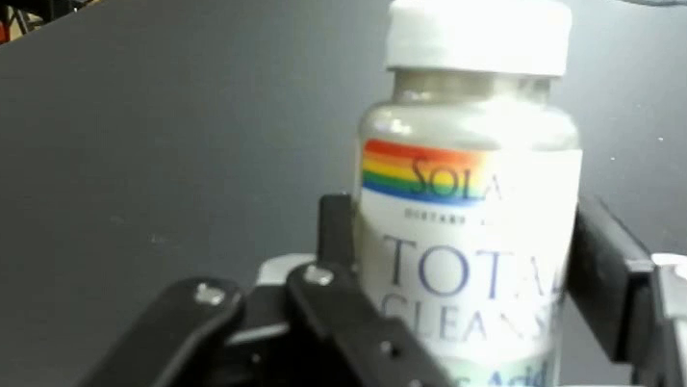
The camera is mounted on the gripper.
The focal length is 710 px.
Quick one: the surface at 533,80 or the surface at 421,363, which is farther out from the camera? the surface at 533,80
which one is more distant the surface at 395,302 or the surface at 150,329 the surface at 395,302
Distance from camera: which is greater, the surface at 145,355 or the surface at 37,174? the surface at 37,174
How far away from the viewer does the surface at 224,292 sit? ~118 millimetres
